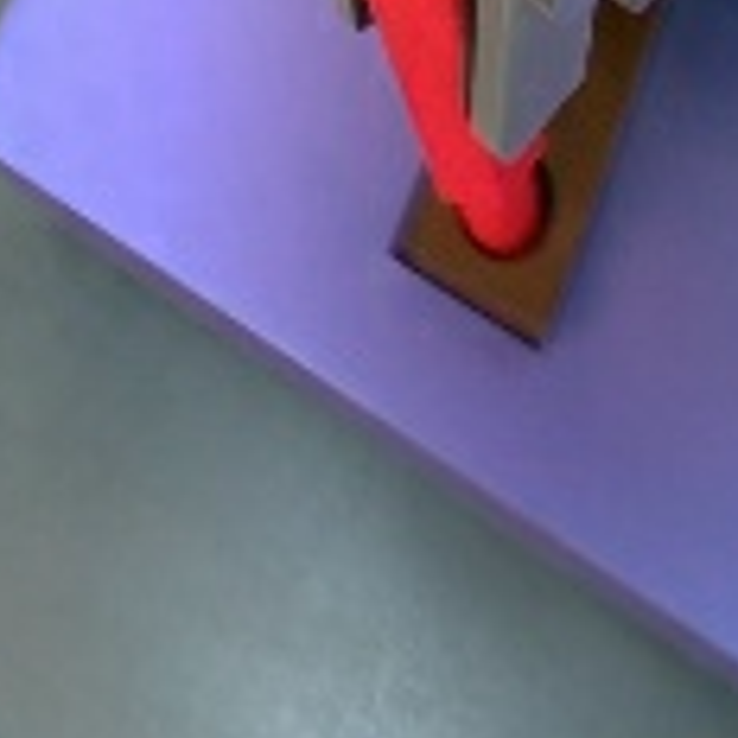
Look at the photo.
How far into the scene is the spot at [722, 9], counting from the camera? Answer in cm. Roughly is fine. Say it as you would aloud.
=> Twenty centimetres
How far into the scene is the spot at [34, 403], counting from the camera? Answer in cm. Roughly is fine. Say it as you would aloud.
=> Twenty-six centimetres
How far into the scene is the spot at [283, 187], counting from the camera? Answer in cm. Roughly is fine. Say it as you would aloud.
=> Twenty-one centimetres
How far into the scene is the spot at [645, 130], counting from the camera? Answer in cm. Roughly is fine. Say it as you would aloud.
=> Twenty centimetres
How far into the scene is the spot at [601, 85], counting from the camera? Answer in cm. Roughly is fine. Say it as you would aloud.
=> Nineteen centimetres
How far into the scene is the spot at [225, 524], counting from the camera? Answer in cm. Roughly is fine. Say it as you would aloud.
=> Twenty-five centimetres
